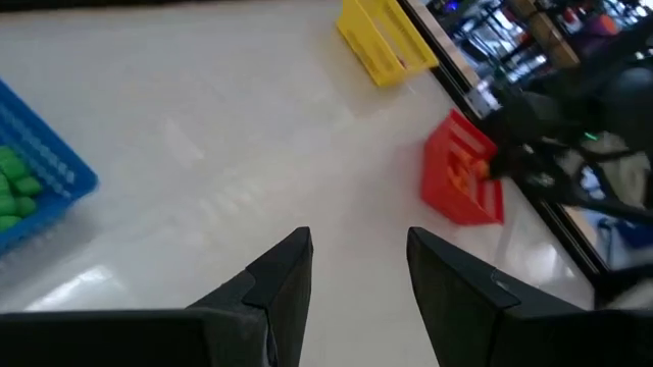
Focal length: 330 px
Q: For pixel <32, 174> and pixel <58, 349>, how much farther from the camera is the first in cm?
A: 17.3 cm
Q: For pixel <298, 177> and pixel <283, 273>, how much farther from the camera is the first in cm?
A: 28.2 cm
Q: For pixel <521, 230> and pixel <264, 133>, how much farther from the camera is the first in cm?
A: 23.8 cm
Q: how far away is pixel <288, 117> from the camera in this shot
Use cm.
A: 38.3 cm
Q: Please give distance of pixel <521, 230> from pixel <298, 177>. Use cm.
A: 45.7 cm
